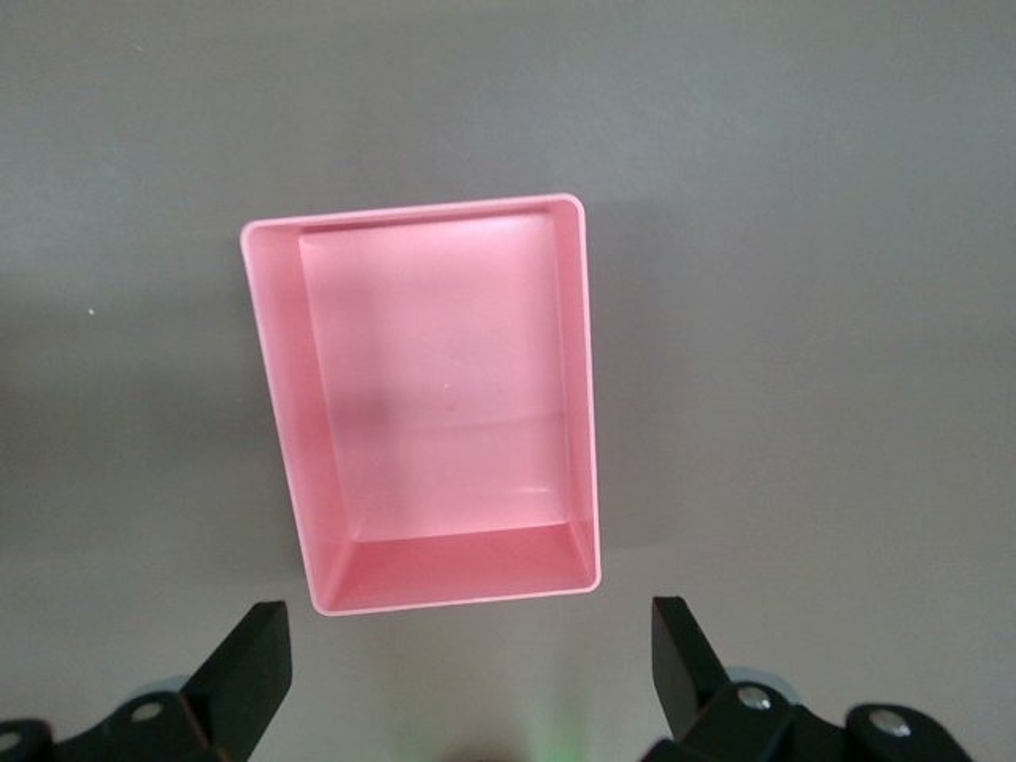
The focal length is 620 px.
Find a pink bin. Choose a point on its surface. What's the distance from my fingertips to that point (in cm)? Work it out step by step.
Where the fingertips would meet: at (471, 607), depth ≈ 16.4 cm
Pink bin: at (424, 329), depth ≈ 54.6 cm
Forward = object depth − fingertip depth = 54.6 − 16.4 = 38.2 cm
Right of the fingertips ≈ -6.6 cm
Down from the fingertips ≈ -10.8 cm
Distance = √(forward² + right² + down²) = √(38.2² + (-6.6)² + (-10.8)²) = 40.2 cm
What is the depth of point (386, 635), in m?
0.633
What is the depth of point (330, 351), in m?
0.550
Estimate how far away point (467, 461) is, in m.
0.583
